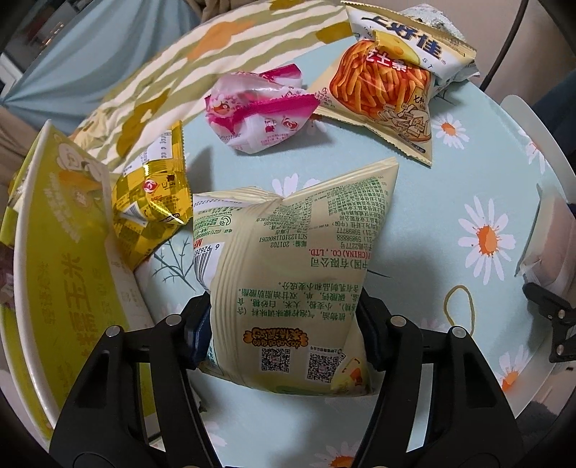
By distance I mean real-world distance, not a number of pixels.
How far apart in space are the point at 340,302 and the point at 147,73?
3.314 ft

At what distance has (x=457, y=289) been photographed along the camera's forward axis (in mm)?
111

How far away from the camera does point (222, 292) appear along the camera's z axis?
78mm

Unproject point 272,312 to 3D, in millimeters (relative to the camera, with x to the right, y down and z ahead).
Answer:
(-5, 32, 73)

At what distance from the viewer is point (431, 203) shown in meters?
0.132

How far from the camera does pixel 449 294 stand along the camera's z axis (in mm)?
112

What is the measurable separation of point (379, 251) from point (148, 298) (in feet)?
0.607

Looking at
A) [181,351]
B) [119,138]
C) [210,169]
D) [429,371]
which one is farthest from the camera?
[119,138]

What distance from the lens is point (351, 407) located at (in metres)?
0.103

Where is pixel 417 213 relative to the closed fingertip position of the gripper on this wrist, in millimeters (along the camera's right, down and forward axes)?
(89, -40, 2)

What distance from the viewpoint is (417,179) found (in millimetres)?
139

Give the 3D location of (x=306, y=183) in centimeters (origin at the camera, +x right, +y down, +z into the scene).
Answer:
(1.4, -2.7, 15.5)

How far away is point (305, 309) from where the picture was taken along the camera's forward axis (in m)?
0.074

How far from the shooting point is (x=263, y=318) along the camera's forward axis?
0.239ft

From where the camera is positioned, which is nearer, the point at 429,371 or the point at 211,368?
the point at 211,368

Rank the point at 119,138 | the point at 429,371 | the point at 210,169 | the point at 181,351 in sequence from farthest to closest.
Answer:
1. the point at 119,138
2. the point at 210,169
3. the point at 429,371
4. the point at 181,351

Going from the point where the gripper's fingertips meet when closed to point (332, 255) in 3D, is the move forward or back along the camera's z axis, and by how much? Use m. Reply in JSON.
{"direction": "back", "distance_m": 0.050}

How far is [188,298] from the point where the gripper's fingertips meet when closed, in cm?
7.9

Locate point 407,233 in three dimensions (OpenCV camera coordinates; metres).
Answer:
(0.079, 0.008, 0.131)

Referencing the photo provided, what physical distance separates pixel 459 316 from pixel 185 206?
0.634 ft

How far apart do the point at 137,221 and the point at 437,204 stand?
0.736 feet

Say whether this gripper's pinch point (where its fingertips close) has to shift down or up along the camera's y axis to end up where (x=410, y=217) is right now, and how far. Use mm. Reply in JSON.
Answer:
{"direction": "up", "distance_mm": 38}

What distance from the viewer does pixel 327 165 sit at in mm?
156

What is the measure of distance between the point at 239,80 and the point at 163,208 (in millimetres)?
108

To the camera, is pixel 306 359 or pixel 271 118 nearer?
pixel 306 359

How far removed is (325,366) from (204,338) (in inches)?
1.85
